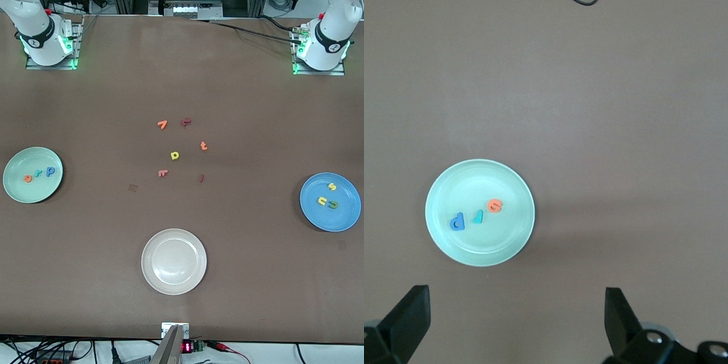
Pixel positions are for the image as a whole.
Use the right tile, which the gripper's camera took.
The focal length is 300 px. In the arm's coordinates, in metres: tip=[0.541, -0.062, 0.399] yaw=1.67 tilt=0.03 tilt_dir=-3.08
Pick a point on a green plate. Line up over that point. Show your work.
Green plate: at (481, 247)
Spot straight below the gripper: (532, 201)
Gap right in the image ≈ -0.099 m
Gap up in the image ≈ -0.092 m
Image right, in the arm's axes = (cos(yaw), sin(yaw)) = (cos(1.67), sin(1.67)) = (-0.099, 0.995)
Image up, in the arm's axes = (-sin(yaw), cos(yaw)) = (-0.995, -0.099)
Move = gap right × image right + gap up × image up = -0.099 × (-0.099, 0.995) + (-0.092) × (-0.995, -0.099) = (0.101, -0.089) m
Goal = tip + move = (0.541, -0.062) + (0.101, -0.089) = (0.642, -0.151) m
Distance to move = √(0.101² + (-0.089)²) = 0.135 m
Lined up before the move (within 0.02 m)? 0.135 ≥ 0.02, so no
